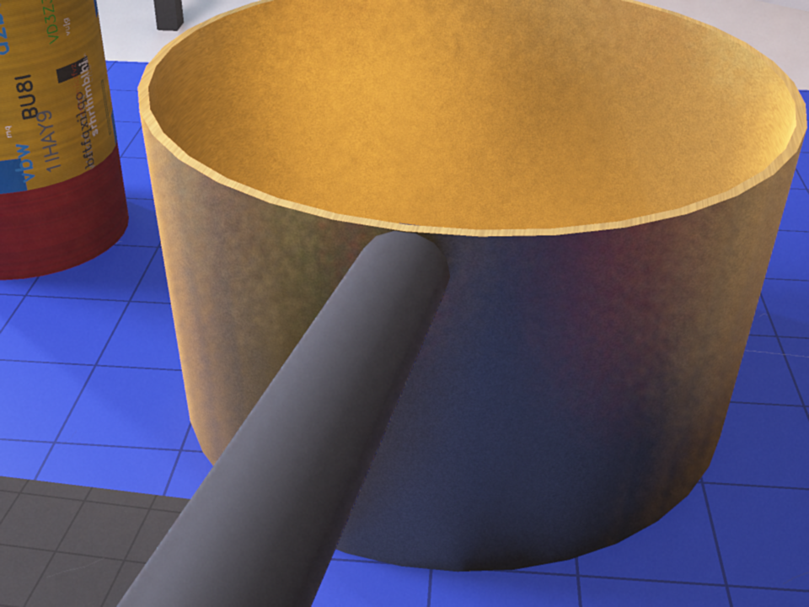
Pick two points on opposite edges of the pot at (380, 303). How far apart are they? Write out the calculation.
Real size ≈ 17.5 cm
Edges: (171, 303), (757, 303)
Size in the image = 757 - 171 = 586 px
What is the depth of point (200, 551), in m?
0.127
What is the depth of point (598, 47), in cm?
39.8
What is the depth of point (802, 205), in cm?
49.7
